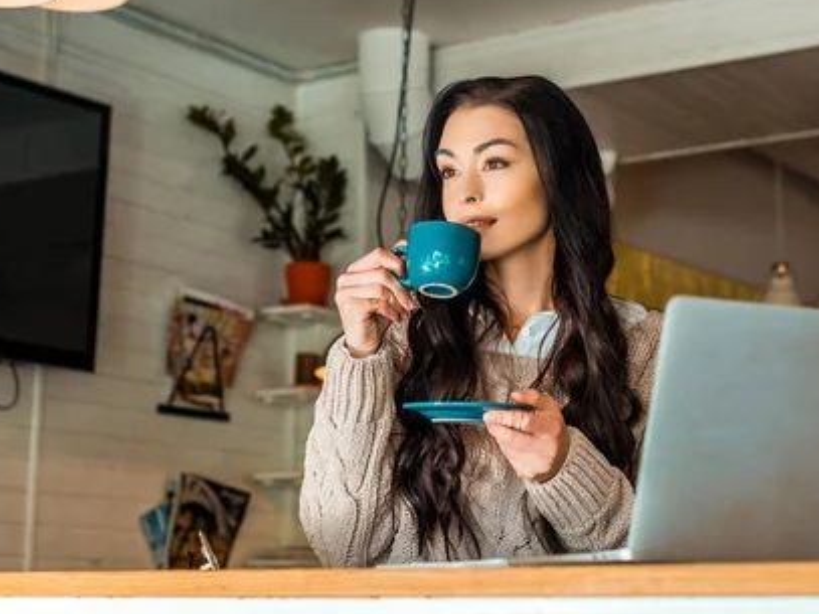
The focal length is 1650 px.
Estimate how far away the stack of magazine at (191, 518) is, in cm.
477.3
